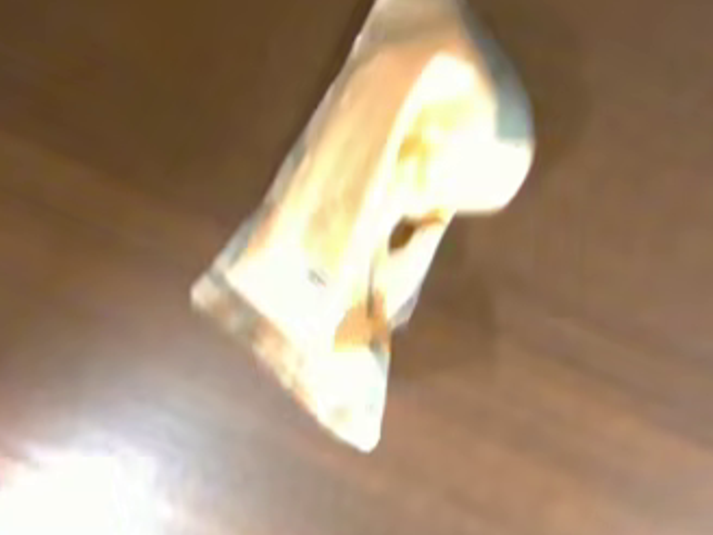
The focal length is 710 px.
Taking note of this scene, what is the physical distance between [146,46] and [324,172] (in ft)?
0.47

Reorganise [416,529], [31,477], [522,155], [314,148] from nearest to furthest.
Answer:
[522,155] → [314,148] → [416,529] → [31,477]

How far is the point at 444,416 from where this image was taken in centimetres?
38.3

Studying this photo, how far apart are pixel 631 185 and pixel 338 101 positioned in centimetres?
15.3

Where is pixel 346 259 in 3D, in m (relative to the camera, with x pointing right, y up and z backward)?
(-0.004, 0.004, -0.356)

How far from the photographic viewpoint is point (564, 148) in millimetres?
356

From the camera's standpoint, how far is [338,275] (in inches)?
14.00

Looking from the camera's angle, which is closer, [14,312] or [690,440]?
[690,440]

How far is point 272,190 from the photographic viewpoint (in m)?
0.39

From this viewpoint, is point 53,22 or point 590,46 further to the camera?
point 53,22

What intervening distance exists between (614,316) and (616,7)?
0.502 ft

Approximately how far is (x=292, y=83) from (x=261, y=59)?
22 mm

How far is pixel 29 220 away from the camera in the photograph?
1.472 ft

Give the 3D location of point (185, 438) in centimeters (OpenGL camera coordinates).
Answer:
(-10.3, -10.4, -42.9)

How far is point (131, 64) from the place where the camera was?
420mm

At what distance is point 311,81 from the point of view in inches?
15.35

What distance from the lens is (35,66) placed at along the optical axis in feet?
1.44

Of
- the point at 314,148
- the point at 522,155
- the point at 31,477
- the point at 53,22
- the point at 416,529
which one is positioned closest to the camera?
the point at 522,155

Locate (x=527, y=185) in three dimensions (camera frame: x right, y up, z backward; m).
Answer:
(0.088, 0.042, -0.362)

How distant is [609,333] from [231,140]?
0.23m

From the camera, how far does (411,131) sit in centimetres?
33.2

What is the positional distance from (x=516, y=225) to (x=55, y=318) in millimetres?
289
